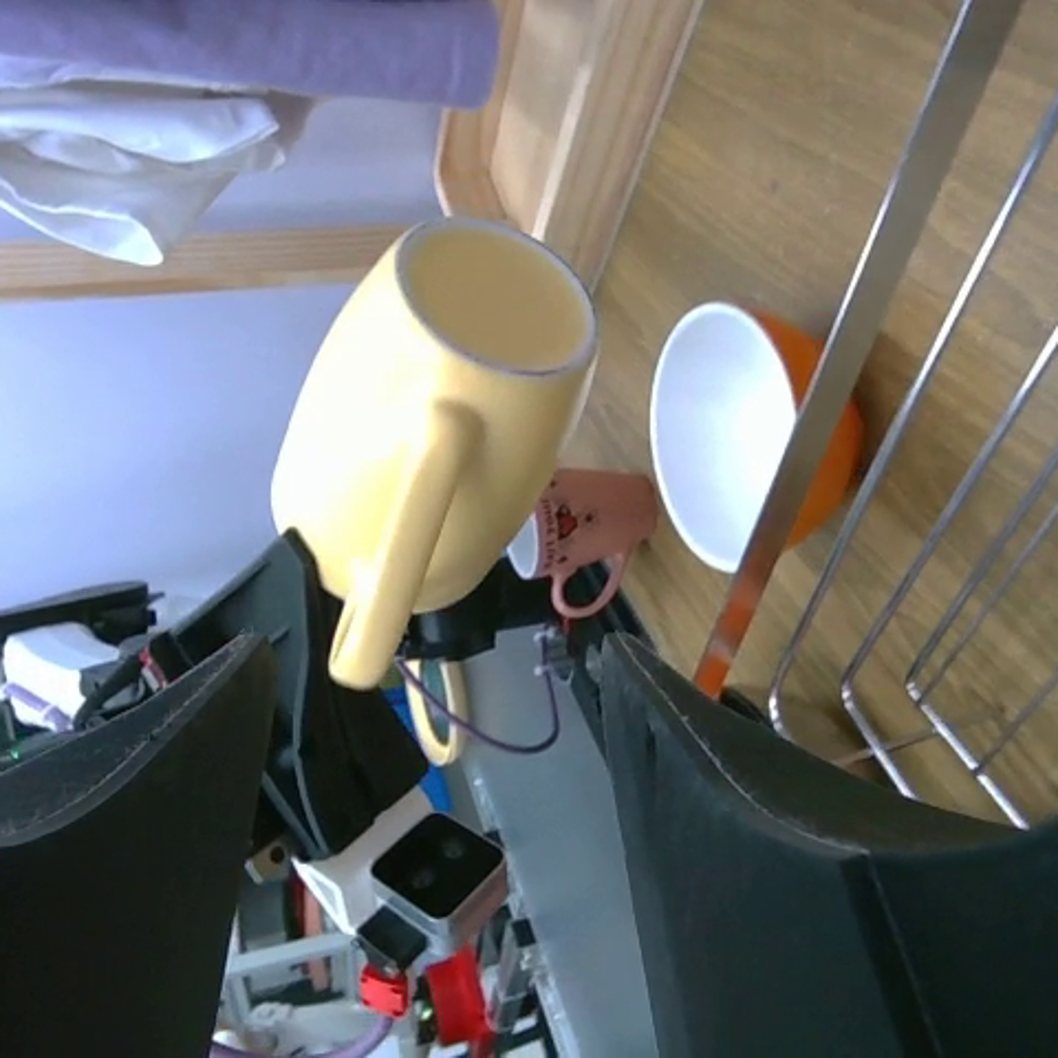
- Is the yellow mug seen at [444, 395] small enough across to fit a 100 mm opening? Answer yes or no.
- Yes.
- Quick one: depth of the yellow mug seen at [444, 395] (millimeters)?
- The yellow mug seen at [444, 395] sits about 214 mm away.
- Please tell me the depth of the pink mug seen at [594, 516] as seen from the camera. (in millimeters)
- About 547 mm from the camera.
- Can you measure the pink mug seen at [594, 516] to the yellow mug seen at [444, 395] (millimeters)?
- Looks like 344 mm.
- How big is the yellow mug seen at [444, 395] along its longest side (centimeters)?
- I'd put the yellow mug seen at [444, 395] at 11.7 cm.
